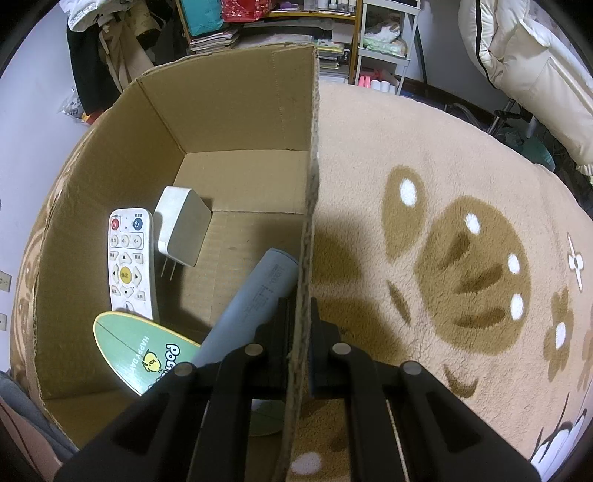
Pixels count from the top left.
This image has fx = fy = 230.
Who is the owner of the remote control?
The photo does not show who owns the remote control, so this cannot be determined.
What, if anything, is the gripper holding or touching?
The gripper's fingers are on either side of a wall of the cardboard box, although whether they are closed firmly on it cannot be confirmed.
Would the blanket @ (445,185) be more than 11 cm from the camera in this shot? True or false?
true
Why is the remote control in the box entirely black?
The remote control is not black; its body is white.
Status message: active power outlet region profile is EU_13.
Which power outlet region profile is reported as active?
The active power outlet region profile is EU_13.
